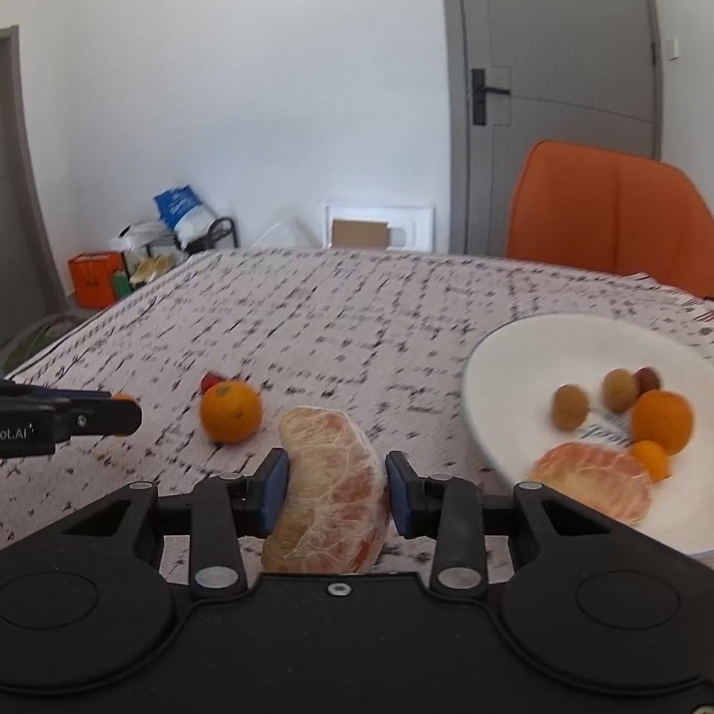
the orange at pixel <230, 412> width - 3.7 cm
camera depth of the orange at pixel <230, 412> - 22.9 cm
